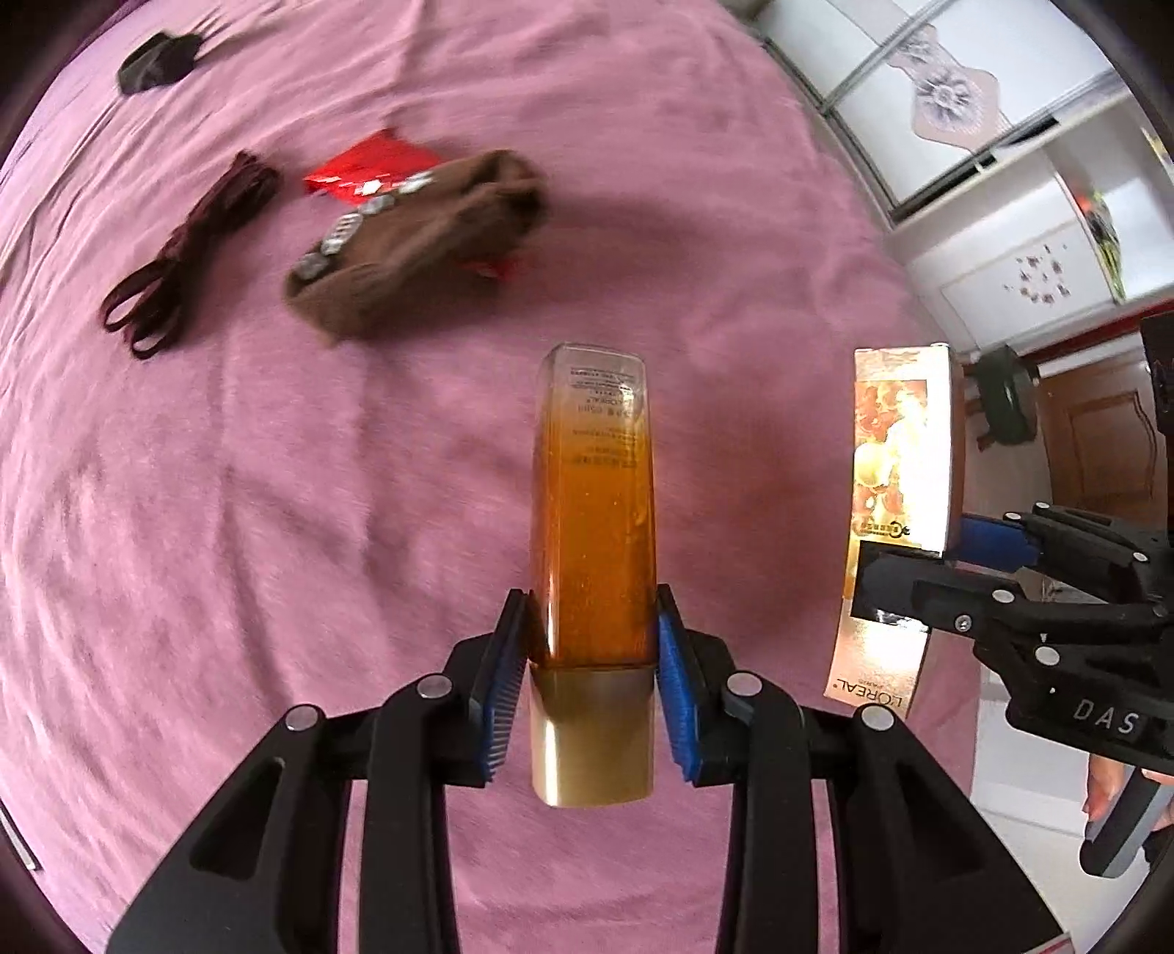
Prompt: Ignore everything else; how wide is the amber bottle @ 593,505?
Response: 3.0 cm

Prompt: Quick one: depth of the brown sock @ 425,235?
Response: 11.5 cm

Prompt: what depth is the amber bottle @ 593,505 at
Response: 10.6 cm

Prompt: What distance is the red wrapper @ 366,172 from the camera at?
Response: 12.6 cm

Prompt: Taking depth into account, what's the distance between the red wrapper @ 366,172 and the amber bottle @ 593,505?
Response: 15.4 cm

